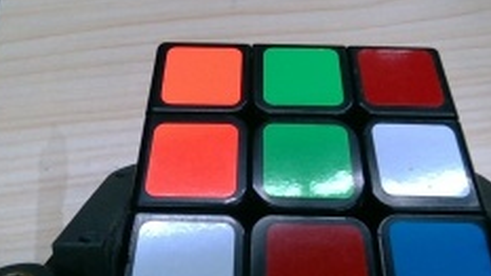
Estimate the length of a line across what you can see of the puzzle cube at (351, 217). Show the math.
Actual size ≈ 5.2 cm
Edges: (128, 214), (485, 220)
Size in pixels = √((485 − 128)² + (220 − 214)²) = 357 px
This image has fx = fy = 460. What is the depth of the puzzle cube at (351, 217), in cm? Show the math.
Depth = focal length × actual size / size in pixels = 460 × 5.2 / 357 = 6.7 cm
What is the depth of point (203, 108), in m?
0.073
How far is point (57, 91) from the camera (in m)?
0.186
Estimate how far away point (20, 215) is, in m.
0.155
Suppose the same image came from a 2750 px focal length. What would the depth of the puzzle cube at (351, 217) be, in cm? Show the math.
Depth = focal length × actual size / size in pixels = 2750 × 5.2 / 357 = 40.1 cm
